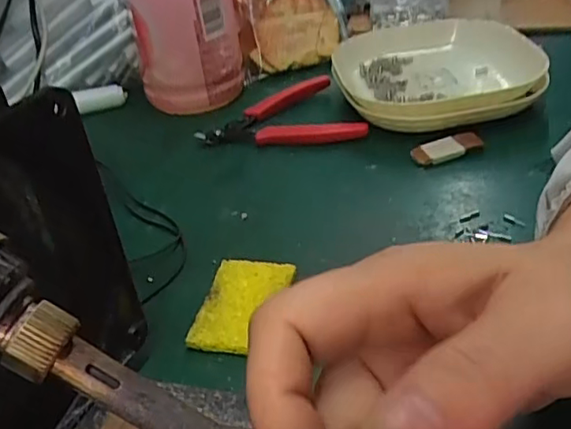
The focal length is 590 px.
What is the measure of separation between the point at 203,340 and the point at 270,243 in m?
0.08

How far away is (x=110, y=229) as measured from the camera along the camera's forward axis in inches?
8.94

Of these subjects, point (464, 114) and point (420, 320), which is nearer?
point (420, 320)

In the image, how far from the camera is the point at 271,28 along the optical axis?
49.4cm

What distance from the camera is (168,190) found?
0.38 metres

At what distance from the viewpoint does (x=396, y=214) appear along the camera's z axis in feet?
1.09

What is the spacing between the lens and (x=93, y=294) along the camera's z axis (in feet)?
0.77

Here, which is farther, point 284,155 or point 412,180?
point 284,155

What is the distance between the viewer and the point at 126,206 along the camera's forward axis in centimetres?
36.2

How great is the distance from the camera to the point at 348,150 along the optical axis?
1.301 ft

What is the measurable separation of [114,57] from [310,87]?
165 mm

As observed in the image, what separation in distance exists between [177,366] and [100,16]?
33.2 centimetres

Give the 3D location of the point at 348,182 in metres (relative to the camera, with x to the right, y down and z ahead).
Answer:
(0.039, -0.020, 0.365)

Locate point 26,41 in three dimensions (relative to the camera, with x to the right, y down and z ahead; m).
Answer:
(-0.214, -0.143, 0.487)

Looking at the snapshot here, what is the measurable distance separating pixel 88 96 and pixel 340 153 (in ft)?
0.74

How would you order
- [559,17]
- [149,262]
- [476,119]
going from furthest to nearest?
[559,17] → [476,119] → [149,262]

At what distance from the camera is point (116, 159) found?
41.8 cm

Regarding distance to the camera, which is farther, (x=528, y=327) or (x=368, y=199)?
(x=368, y=199)

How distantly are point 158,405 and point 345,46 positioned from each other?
0.45m

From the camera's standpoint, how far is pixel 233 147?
0.41 m

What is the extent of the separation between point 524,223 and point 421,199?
0.06 meters

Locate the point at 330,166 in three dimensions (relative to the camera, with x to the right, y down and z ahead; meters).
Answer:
(0.029, -0.031, 0.382)

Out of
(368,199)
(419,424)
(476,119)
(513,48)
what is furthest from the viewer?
(513,48)
